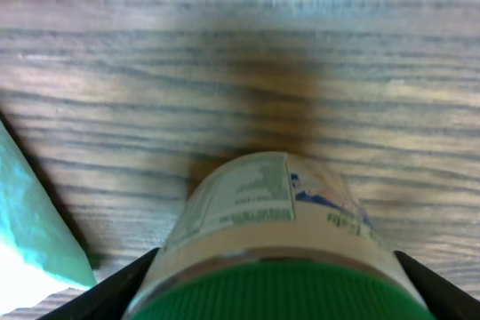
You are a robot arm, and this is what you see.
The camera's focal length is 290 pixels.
What's the sideways correction so the jaws line up with the green-capped bottle at x=265, y=209 (mm)? Just the number. Use signs: + is right. -4
